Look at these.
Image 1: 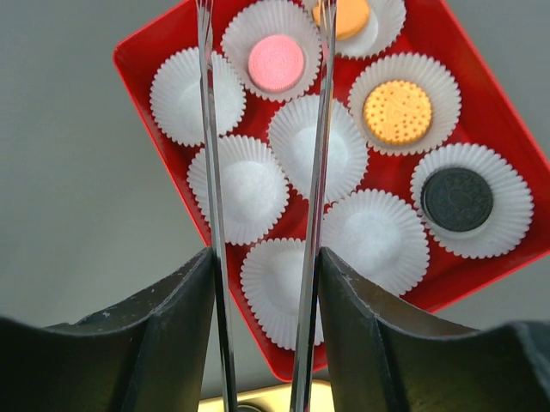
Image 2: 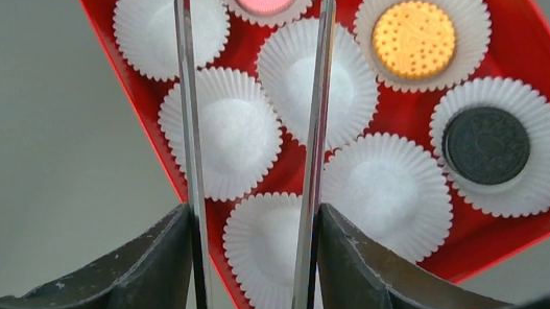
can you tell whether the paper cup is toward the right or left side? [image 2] left
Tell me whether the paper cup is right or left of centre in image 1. left
